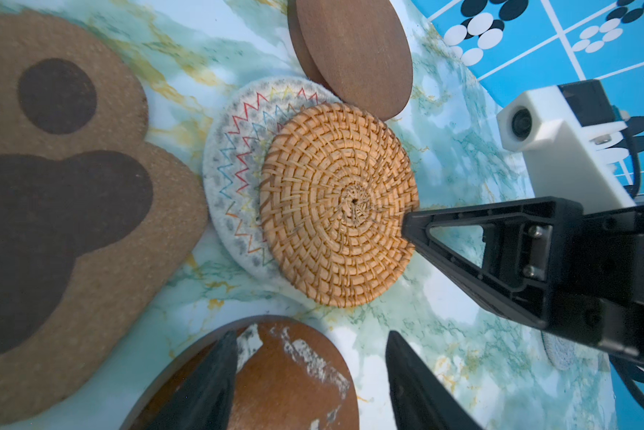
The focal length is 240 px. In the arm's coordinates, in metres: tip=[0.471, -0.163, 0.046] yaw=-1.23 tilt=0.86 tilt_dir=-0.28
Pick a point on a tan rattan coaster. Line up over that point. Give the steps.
Tan rattan coaster: at (339, 223)
Spot straight below the gripper: (282, 331)
Error right in the picture ≈ 0.033 m
Error up in the picture ≈ 0.048 m
Picture right, in the arm's axes = (cos(yaw), sin(yaw)) = (cos(-1.23), sin(-1.23)) = (0.334, -0.942)
Picture up, in the arm's axes = (-sin(yaw), cos(yaw)) = (0.942, 0.334)
Move = error right * picture right + error up * picture up = 0.033 * (0.334, -0.942) + 0.048 * (0.942, 0.334) = (0.056, -0.015) m
Goal = tip + move = (0.471, -0.163) + (0.056, -0.015) = (0.527, -0.178) m
Distance to move = sqrt(0.056^2 + (-0.015)^2) = 0.058 m
Lined up already (within 0.02 m)? 0.058 >= 0.02, so no
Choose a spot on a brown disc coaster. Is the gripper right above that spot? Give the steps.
Brown disc coaster: at (286, 379)
Spot straight below the gripper: (282, 331)
Error right in the picture ≈ 0.002 m
Error up in the picture ≈ -0.019 m
Picture right, in the arm's axes = (cos(yaw), sin(yaw)) = (cos(-1.23), sin(-1.23)) = (0.334, -0.942)
Picture up, in the arm's axes = (-sin(yaw), cos(yaw)) = (0.942, 0.334)
Move = error right * picture right + error up * picture up = 0.002 * (0.334, -0.942) + (-0.019) * (0.942, 0.334) = (-0.017, -0.008) m
Goal = tip + move = (0.471, -0.163) + (-0.017, -0.008) = (0.454, -0.171) m
Distance to move = sqrt((-0.017)^2 + (-0.008)^2) = 0.019 m
Lined up (within 0.02 m)? 0.019 < 0.02, so yes
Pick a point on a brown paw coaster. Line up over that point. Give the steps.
Brown paw coaster: at (40, 208)
Spot straight below the gripper: (282, 331)
Error right in the picture ≈ -0.085 m
Error up in the picture ≈ 0.045 m
Picture right, in the arm's axes = (cos(yaw), sin(yaw)) = (cos(-1.23), sin(-1.23)) = (0.334, -0.942)
Picture up, in the arm's axes = (-sin(yaw), cos(yaw)) = (0.942, 0.334)
Move = error right * picture right + error up * picture up = -0.085 * (0.334, -0.942) + 0.045 * (0.942, 0.334) = (0.014, 0.095) m
Goal = tip + move = (0.471, -0.163) + (0.014, 0.095) = (0.485, -0.068) m
Distance to move = sqrt(0.014^2 + 0.095^2) = 0.096 m
Lined up already (within 0.02 m)? 0.096 >= 0.02, so no
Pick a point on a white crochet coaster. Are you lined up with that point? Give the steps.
White crochet coaster: at (237, 171)
Spot straight below the gripper: (282, 331)
Error right in the picture ≈ -0.023 m
Error up in the picture ≈ 0.067 m
Picture right, in the arm's axes = (cos(yaw), sin(yaw)) = (cos(-1.23), sin(-1.23)) = (0.334, -0.942)
Picture up, in the arm's axes = (-sin(yaw), cos(yaw)) = (0.942, 0.334)
Move = error right * picture right + error up * picture up = -0.023 * (0.334, -0.942) + 0.067 * (0.942, 0.334) = (0.055, 0.044) m
Goal = tip + move = (0.471, -0.163) + (0.055, 0.044) = (0.526, -0.119) m
Distance to move = sqrt(0.055^2 + 0.044^2) = 0.070 m
Lined up (within 0.02 m)? 0.070 >= 0.02, so no
